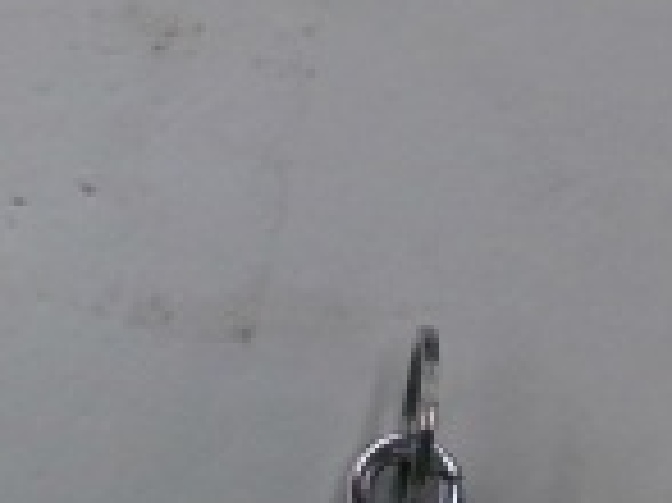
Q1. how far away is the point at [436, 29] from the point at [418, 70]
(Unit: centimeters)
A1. 1.2 centimeters

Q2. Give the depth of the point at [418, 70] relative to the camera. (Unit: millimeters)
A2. 212 millimeters

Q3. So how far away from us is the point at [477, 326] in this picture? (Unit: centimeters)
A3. 18.2 centimeters

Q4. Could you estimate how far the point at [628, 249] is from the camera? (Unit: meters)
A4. 0.190 meters

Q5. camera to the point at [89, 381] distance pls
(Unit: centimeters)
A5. 17.5 centimeters

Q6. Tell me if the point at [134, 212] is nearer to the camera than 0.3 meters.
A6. yes

